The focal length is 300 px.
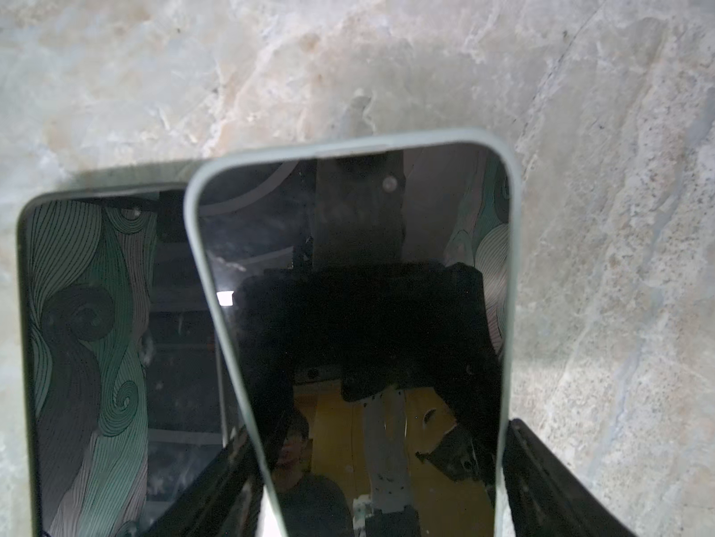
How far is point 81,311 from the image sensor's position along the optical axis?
0.123 meters

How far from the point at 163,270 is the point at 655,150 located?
21.1cm

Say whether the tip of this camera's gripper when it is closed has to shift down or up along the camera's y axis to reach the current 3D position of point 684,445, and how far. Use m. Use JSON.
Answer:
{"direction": "down", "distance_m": 0.023}

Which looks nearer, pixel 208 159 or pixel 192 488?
pixel 192 488

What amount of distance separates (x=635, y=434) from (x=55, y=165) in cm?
26.4

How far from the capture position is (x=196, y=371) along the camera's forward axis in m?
0.119

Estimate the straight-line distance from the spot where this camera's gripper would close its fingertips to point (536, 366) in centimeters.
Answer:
7.5

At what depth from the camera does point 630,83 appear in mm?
123

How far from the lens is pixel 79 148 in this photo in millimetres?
133

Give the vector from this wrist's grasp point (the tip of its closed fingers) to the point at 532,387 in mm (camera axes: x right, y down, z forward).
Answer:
(67, -2, 28)

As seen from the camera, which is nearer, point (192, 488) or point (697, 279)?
point (192, 488)

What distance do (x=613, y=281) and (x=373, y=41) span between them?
0.142 m

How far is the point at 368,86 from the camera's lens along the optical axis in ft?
0.419

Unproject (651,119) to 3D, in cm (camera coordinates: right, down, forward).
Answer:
(13.1, -6.3, 12.2)

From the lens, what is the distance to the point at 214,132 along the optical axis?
0.427ft

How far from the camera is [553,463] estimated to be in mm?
74

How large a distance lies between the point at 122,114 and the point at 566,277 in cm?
19.7

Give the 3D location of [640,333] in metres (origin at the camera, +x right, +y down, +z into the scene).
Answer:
(0.123, 0.026, 0.121)

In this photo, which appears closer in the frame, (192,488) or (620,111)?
(192,488)

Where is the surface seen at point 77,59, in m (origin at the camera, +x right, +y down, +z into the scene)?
(-0.114, -0.080, 0.133)

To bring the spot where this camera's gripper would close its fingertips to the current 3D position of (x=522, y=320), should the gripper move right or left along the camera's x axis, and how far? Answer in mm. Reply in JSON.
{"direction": "right", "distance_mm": 63}

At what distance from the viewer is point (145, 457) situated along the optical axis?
12.1cm

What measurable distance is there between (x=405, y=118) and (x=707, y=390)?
0.173 meters

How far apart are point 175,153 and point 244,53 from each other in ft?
0.159

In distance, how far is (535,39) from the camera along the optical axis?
0.125 metres
